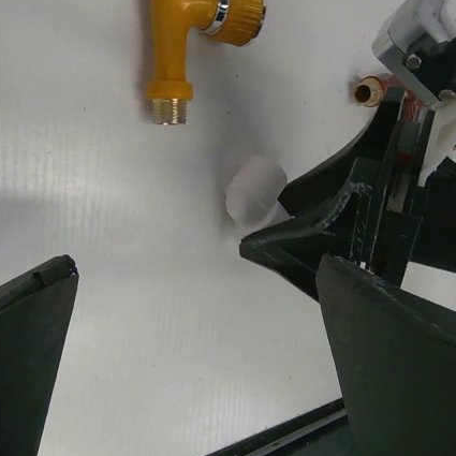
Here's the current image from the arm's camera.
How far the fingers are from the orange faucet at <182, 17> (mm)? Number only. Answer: 151
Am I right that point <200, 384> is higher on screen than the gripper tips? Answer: no
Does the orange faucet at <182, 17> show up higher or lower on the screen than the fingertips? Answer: higher
